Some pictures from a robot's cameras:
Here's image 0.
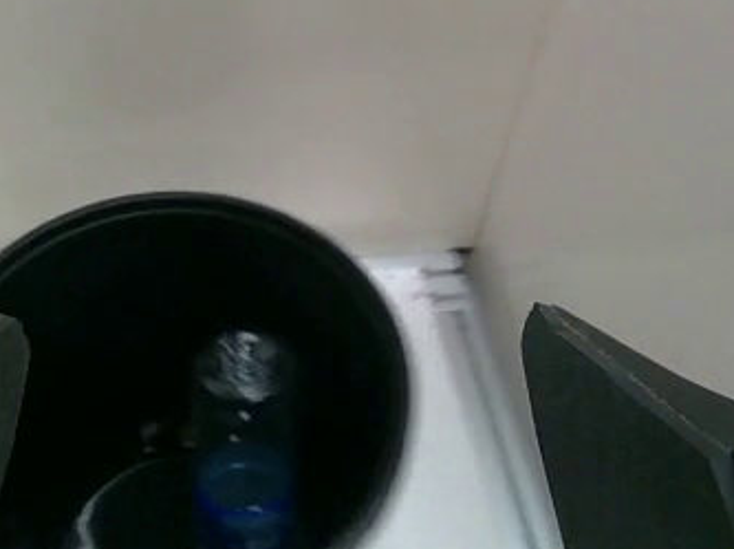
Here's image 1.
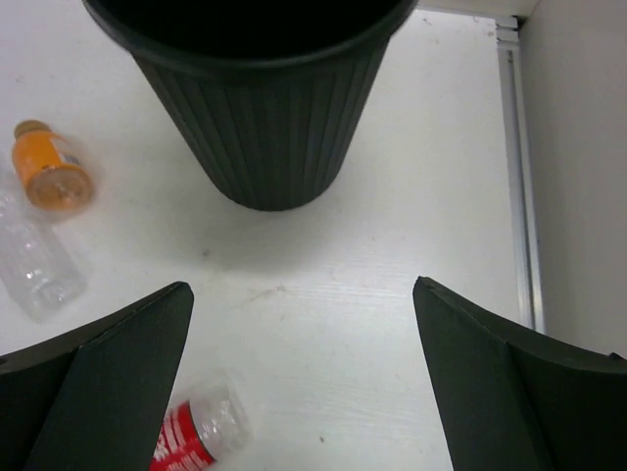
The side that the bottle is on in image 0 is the left.
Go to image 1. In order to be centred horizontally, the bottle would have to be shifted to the right.
